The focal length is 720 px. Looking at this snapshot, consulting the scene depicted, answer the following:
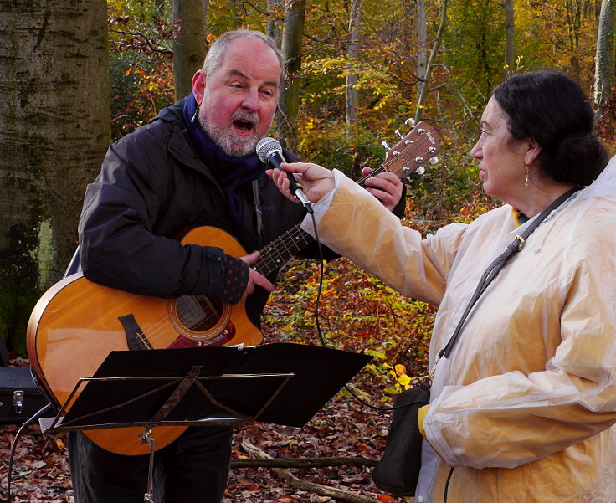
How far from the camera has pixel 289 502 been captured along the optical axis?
4.79 metres

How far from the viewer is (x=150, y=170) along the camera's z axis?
301cm

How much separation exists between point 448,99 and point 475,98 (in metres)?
1.81

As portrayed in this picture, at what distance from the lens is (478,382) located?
2.32 m

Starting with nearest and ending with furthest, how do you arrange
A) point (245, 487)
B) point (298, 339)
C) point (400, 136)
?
point (400, 136) → point (245, 487) → point (298, 339)

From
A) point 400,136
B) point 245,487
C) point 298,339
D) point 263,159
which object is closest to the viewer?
point 263,159

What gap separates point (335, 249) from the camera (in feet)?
9.82

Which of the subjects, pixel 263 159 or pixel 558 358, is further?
pixel 263 159

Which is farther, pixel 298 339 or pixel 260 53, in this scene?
pixel 298 339

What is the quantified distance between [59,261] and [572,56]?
26169mm

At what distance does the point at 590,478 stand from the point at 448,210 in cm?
1066

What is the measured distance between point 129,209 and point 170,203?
0.25 meters

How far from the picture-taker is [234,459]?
512cm

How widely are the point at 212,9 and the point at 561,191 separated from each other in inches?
701

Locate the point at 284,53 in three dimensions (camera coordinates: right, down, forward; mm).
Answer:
(-367, -3166, 11453)

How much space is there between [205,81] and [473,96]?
24026 millimetres

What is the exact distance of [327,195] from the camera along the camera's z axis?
9.39ft

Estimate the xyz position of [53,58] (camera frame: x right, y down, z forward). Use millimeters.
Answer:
(-1839, -1400, 5195)

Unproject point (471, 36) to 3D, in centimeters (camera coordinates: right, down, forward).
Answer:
(584, -768, 2561)

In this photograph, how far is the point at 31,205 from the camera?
5430 millimetres

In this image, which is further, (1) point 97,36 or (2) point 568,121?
(1) point 97,36

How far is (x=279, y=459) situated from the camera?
5.19 meters

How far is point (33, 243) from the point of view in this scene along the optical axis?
5516mm
